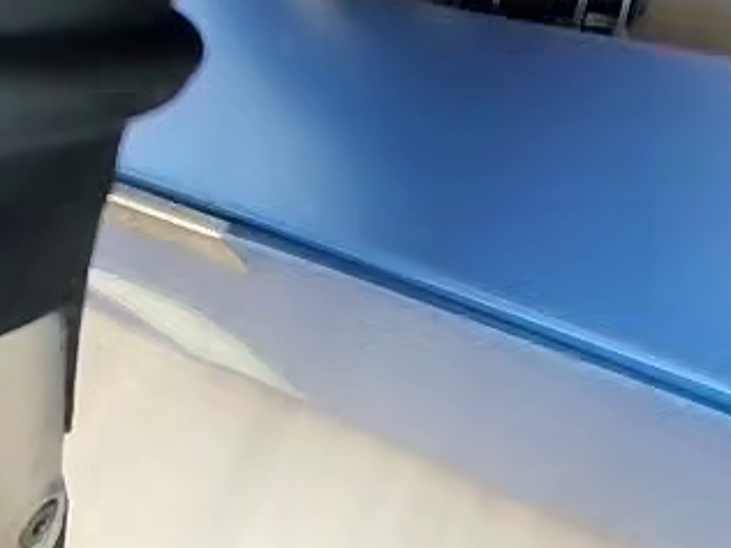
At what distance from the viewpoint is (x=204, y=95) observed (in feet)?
0.413

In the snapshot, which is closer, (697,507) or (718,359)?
(718,359)

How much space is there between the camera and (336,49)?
126mm

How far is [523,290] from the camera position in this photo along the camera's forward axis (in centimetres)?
10.3

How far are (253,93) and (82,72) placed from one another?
0.249 ft

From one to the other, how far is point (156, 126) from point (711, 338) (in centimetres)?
9.3

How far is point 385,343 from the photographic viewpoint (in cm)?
12.9

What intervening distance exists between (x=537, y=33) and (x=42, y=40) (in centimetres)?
9.3

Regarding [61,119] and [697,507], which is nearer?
[61,119]

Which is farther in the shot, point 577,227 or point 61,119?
point 577,227

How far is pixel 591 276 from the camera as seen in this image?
10.4 cm

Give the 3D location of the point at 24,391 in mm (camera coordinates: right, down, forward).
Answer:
(-37, 13, 77)

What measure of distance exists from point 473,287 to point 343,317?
0.032 m

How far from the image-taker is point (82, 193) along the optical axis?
63 millimetres

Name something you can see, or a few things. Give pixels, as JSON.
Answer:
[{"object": "rigid cover", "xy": [637, 237]}]

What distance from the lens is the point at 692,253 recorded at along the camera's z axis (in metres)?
0.102

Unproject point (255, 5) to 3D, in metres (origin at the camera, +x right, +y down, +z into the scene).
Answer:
(-0.020, -0.050, 0.129)

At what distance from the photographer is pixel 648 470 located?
0.124 m
